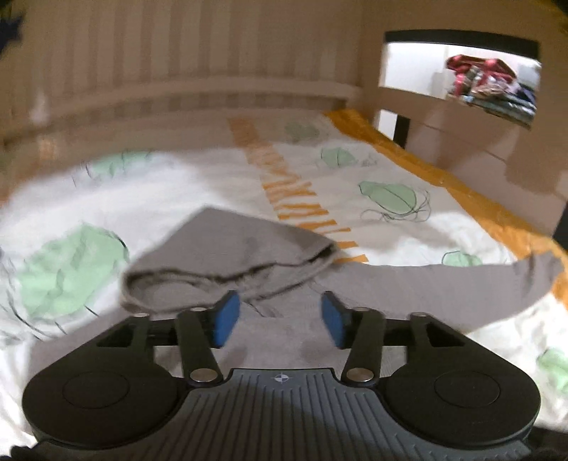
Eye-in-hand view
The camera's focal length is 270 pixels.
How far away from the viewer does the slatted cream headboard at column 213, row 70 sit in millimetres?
876 mm, roughly.
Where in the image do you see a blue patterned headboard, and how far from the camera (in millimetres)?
This image doesn't seem to have a blue patterned headboard in it.
